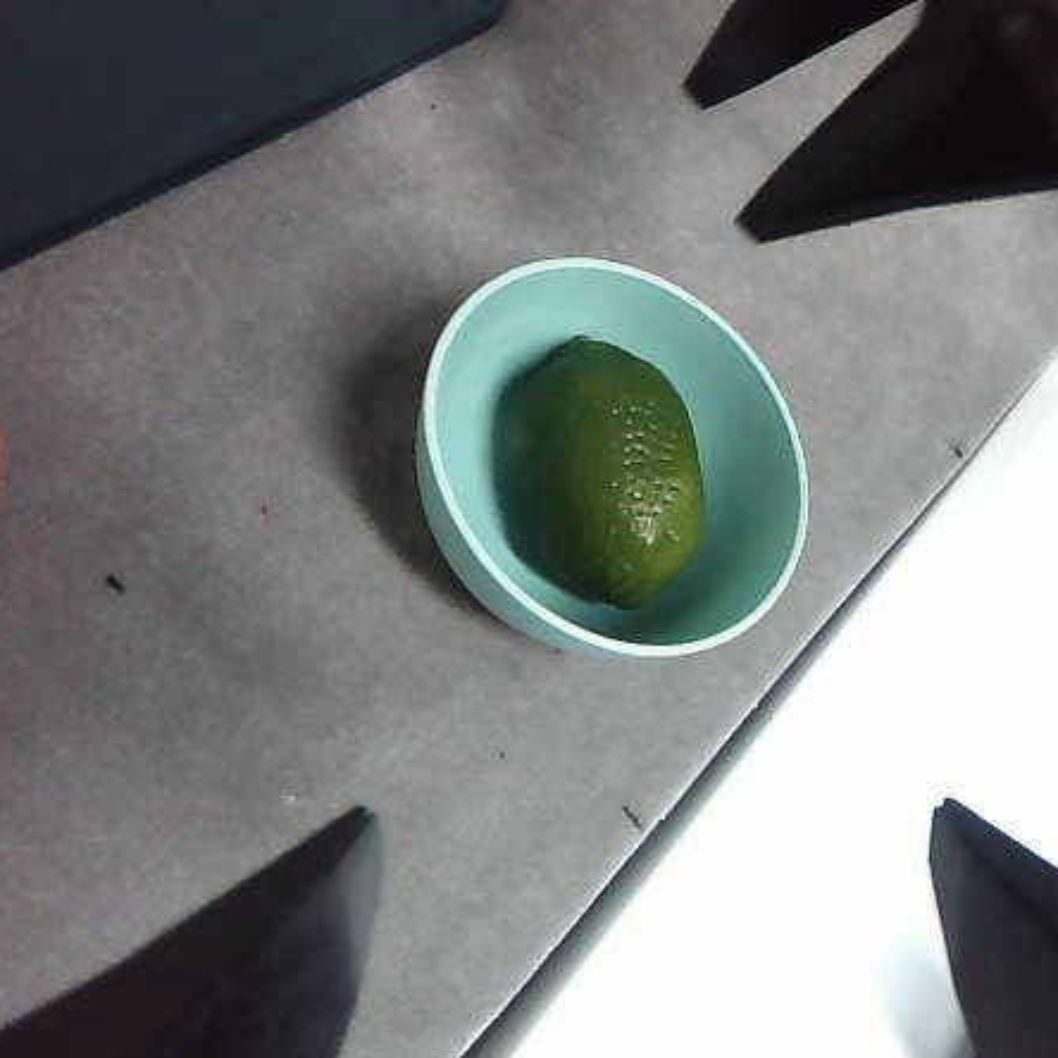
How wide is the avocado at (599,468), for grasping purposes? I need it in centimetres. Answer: The physical width of the avocado at (599,468) comes out to 5.6 cm.
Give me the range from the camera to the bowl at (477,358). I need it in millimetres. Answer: The camera sees the bowl at (477,358) at a depth of 319 mm.
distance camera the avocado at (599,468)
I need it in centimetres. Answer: The camera is separated from the avocado at (599,468) by 30.1 cm.
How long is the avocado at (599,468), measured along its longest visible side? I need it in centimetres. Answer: The estimate for the length of the avocado at (599,468) is 7.9 cm.
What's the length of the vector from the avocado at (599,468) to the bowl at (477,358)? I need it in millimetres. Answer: The Euclidean distance from the avocado at (599,468) to the bowl at (477,358) measures 53 mm.
